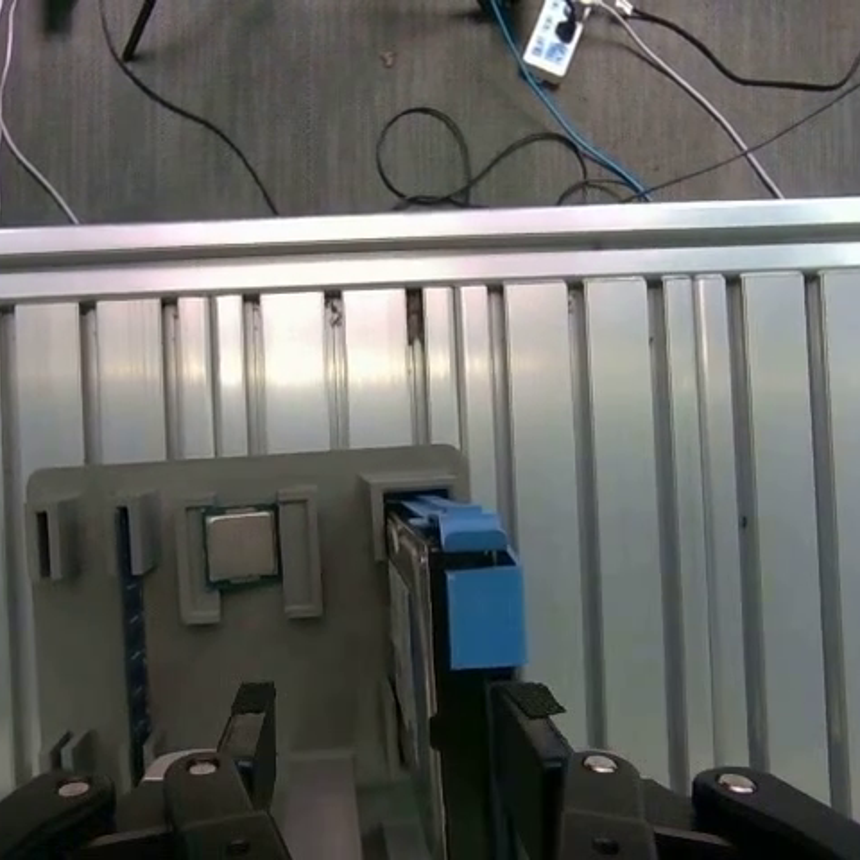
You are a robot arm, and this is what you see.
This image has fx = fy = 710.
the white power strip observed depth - 1.191 m.
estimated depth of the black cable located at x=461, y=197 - 1.208 m.
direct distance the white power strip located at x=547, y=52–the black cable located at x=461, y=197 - 0.282 m.
